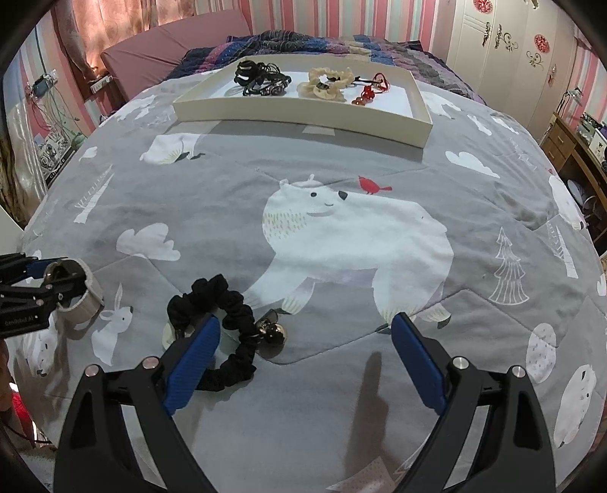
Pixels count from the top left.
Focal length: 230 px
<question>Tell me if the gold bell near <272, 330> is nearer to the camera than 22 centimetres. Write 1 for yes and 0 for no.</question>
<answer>1</answer>
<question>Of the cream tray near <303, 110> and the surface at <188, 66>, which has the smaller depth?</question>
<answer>the cream tray near <303, 110></answer>
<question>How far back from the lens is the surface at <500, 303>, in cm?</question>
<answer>Close to 13.2 centimetres.</answer>
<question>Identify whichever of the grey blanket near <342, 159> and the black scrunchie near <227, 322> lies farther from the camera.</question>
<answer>Looks like the grey blanket.</answer>
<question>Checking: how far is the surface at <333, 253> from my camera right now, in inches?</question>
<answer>It's 6.2 inches away.</answer>
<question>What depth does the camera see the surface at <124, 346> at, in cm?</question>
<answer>12.1 centimetres or so.</answer>
